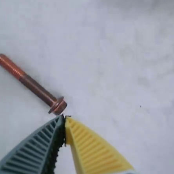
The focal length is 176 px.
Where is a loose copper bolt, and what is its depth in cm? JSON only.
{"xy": [30, 83], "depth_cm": 15.9}
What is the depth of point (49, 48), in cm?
15.7
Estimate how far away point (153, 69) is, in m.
0.16
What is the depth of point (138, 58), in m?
0.16
